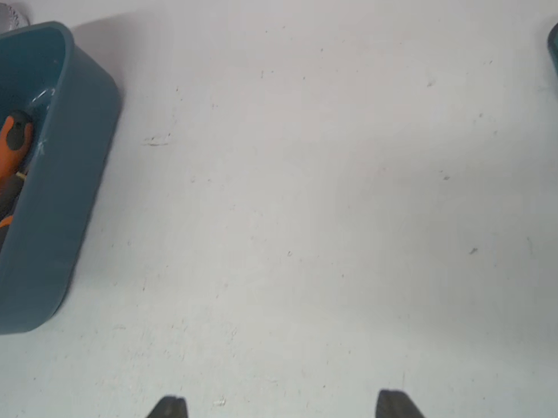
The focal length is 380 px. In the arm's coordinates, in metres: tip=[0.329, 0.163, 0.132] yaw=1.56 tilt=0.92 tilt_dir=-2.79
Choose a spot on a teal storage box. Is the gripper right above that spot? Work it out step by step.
Teal storage box: pixel (31, 71)
Spot straight below the gripper: (363, 378)
Gap right in the image ≈ -0.302 m
Gap up in the image ≈ 0.255 m
Image right, in the arm's axes = (cos(yaw), sin(yaw)) = (cos(1.56), sin(1.56)) = (0.011, 1.000)
Image up, in the arm's axes = (-sin(yaw), cos(yaw)) = (-1.000, 0.011)
Move = gap right * image right + gap up * image up = -0.302 * (0.011, 1.000) + 0.255 * (-1.000, 0.011) = (-0.258, -0.299) m
Target = tip + move = (0.329, 0.163) + (-0.258, -0.299) = (0.071, -0.136) m
Distance to move = sqrt((-0.258)^2 + (-0.299)^2) = 0.395 m
Lined up (within 0.02 m)? 0.395 >= 0.02, so no
